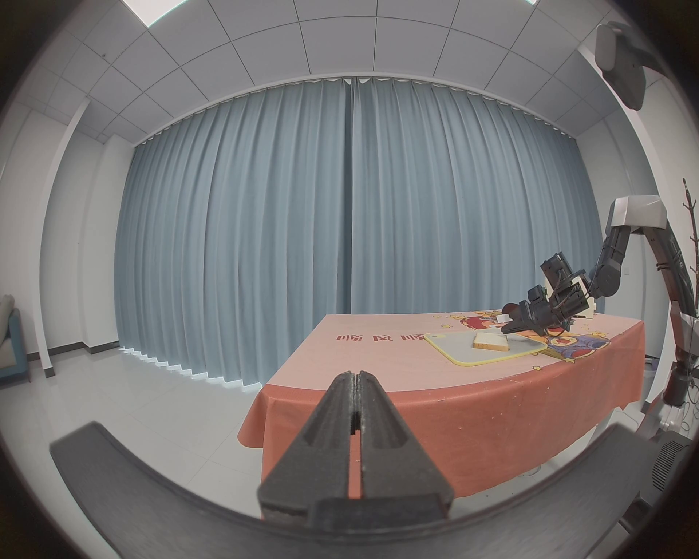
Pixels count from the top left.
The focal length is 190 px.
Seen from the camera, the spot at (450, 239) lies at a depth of 1.27 meters.
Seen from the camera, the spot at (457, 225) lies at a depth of 1.27 meters.
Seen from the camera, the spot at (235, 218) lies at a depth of 1.33 meters.
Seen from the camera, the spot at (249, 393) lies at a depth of 1.23 meters.
